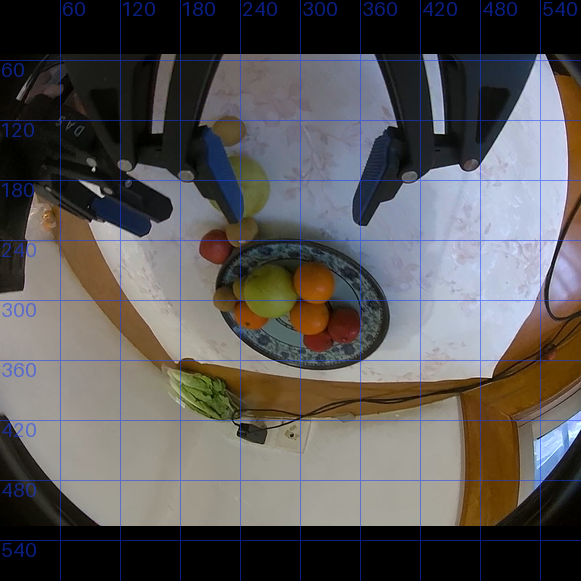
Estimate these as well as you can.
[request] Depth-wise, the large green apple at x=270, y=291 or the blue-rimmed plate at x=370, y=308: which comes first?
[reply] the large green apple
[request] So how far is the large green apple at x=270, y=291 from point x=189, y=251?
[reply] About 11.8 cm apart.
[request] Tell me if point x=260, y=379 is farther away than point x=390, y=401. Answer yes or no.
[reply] yes
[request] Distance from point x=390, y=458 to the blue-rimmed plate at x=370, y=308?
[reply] 32.8 cm or so.
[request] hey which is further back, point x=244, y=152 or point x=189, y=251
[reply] It's point x=189, y=251.
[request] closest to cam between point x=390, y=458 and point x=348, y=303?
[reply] point x=348, y=303
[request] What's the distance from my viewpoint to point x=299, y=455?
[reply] The depth is 38.3 cm.
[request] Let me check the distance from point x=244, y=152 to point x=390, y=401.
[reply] Just about 41.2 cm.
